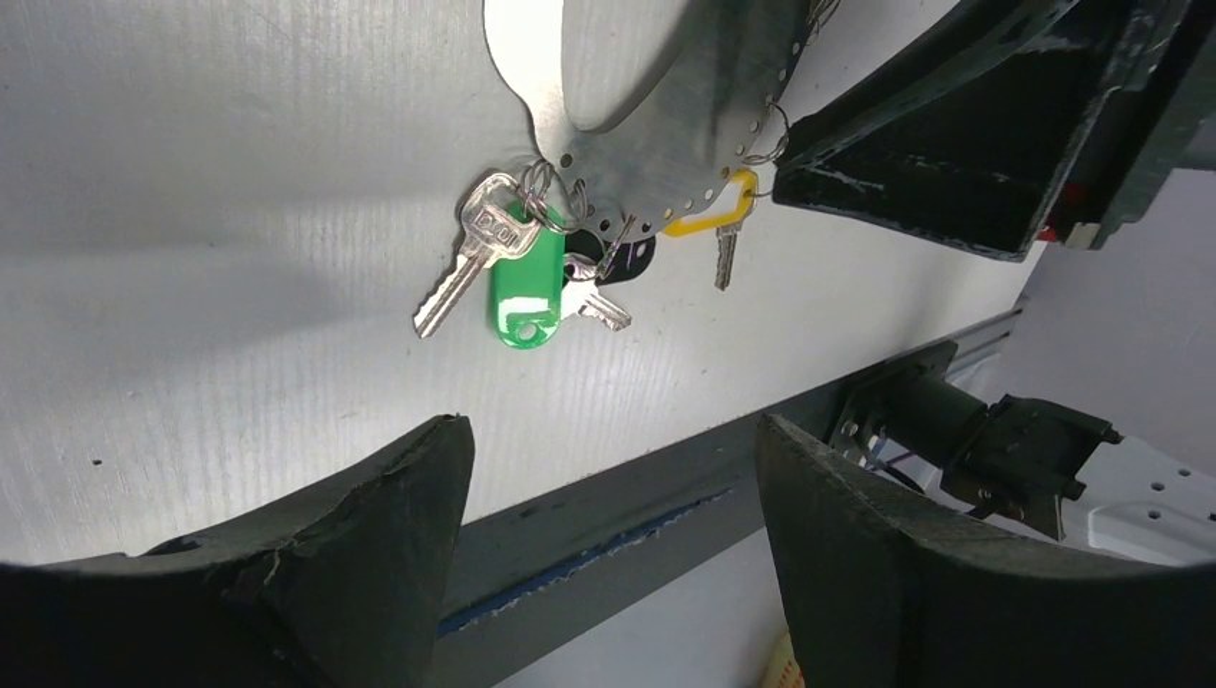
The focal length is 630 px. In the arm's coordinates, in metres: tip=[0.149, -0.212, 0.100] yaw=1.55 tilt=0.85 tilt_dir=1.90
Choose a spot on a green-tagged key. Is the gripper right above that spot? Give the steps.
Green-tagged key: pixel (525, 293)
Where the gripper would land: (449, 322)
Error right in the picture: about 0.022 m
Error up in the picture: about 0.004 m
Picture right, in the arm's axes = (cos(yaw), sin(yaw)) = (cos(1.55), sin(1.55)) = (0.021, 1.000)
Picture up, in the arm's axes = (-sin(yaw), cos(yaw)) = (-1.000, 0.021)
Move = error right * picture right + error up * picture up = 0.022 * (0.021, 1.000) + 0.004 * (-1.000, 0.021) = (-0.004, 0.022) m
Goal = tip + move = (0.149, -0.212) + (-0.004, 0.022) = (0.145, -0.190) m
Distance to move = sqrt((-0.004)^2 + 0.022^2) = 0.022 m
Lined up (within 0.02 m)? 0.022 >= 0.02, so no
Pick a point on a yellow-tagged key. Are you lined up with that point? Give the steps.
Yellow-tagged key: pixel (694, 222)
Where the gripper would land: (449, 322)
Error right in the picture: about 0.103 m
Error up in the picture: about 0.003 m
Picture right, in the arm's axes = (cos(yaw), sin(yaw)) = (cos(1.55), sin(1.55)) = (0.021, 1.000)
Picture up, in the arm's axes = (-sin(yaw), cos(yaw)) = (-1.000, 0.021)
Move = error right * picture right + error up * picture up = 0.103 * (0.021, 1.000) + 0.003 * (-1.000, 0.021) = (-0.001, 0.103) m
Goal = tip + move = (0.149, -0.212) + (-0.001, 0.103) = (0.148, -0.109) m
Distance to move = sqrt((-0.001)^2 + 0.103^2) = 0.103 m
Lined up (within 0.02 m)? 0.103 >= 0.02, so no
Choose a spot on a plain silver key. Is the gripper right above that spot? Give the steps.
Plain silver key: pixel (499, 237)
Where the gripper would land: (449, 322)
Error right in the picture: about 0.016 m
Error up in the picture: about 0.024 m
Picture right, in the arm's axes = (cos(yaw), sin(yaw)) = (cos(1.55), sin(1.55)) = (0.021, 1.000)
Picture up, in the arm's axes = (-sin(yaw), cos(yaw)) = (-1.000, 0.021)
Move = error right * picture right + error up * picture up = 0.016 * (0.021, 1.000) + 0.024 * (-1.000, 0.021) = (-0.024, 0.017) m
Goal = tip + move = (0.149, -0.212) + (-0.024, 0.017) = (0.125, -0.195) m
Distance to move = sqrt((-0.024)^2 + 0.017^2) = 0.029 m
Lined up (within 0.02 m)? 0.029 >= 0.02, so no
